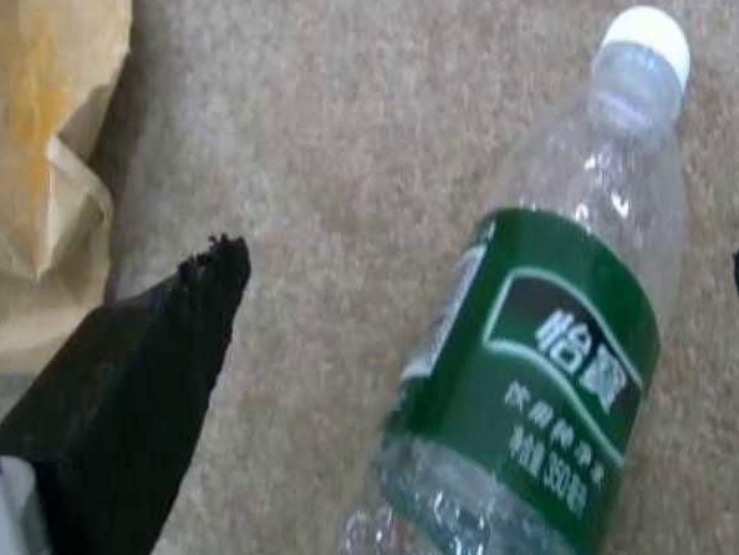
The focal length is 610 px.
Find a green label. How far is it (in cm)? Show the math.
Position in the image: (530, 375)
Opposite edges: (436, 326), (632, 423)
Size in the image = √((632 - 436)² + (423 - 326)²) = 219 px
Real size ≈ 5.0 cm
Distance from the camera = focal length · real size / size in the image = 610 · 5.0 / 219 = 13.9 cm
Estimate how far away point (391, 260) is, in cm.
23.2
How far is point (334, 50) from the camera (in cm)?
28.0
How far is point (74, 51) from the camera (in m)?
0.25
